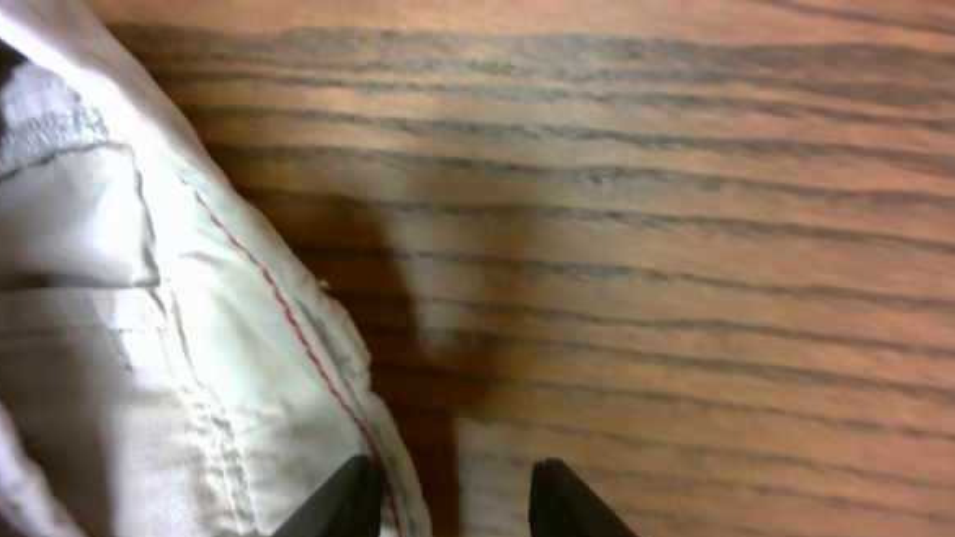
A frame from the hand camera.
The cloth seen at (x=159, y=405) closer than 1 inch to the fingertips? no
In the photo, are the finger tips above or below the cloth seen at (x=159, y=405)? below
